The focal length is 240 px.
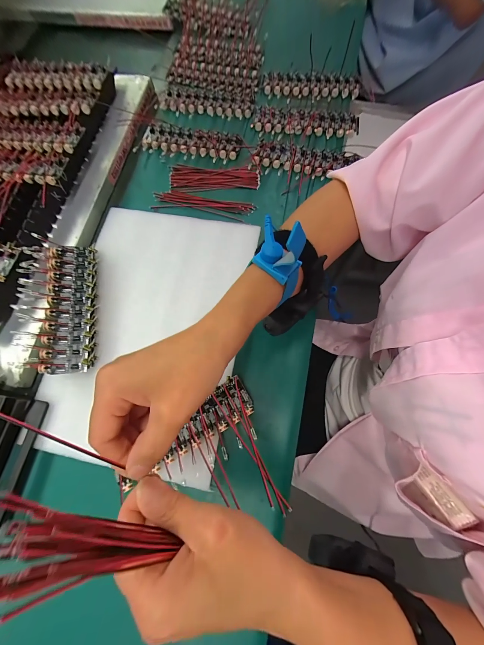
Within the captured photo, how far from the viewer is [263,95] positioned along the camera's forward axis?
0.413 meters

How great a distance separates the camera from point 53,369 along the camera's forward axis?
264 mm

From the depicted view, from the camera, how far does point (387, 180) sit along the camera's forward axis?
0.204 meters

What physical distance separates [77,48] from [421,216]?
0.823m

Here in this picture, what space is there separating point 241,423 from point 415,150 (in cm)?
27.6

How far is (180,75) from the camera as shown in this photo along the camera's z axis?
1.420 feet

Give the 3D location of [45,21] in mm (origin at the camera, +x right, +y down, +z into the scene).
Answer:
(-419, -643, 522)

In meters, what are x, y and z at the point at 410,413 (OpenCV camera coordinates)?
(0.129, 0.070, 0.187)

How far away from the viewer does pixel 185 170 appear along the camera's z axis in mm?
371

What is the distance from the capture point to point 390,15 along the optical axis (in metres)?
0.666

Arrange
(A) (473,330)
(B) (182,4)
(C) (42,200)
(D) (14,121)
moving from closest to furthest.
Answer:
(A) (473,330)
(C) (42,200)
(D) (14,121)
(B) (182,4)

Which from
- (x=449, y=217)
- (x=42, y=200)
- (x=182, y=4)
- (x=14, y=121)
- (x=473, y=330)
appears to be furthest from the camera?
(x=182, y=4)

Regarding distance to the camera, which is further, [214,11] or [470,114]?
[214,11]

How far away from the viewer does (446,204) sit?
0.183m

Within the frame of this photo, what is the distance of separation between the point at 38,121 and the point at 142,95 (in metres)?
0.162

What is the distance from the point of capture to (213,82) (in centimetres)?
42.9

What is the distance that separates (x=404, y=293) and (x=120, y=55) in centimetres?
76.1

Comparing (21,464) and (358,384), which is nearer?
(21,464)

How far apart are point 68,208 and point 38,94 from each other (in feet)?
0.615

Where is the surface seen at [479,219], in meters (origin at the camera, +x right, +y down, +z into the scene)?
(0.168, -0.073, 0.173)

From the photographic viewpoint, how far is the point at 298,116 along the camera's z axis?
391 mm

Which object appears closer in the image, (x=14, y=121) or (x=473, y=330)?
(x=473, y=330)

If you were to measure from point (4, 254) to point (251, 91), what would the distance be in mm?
447
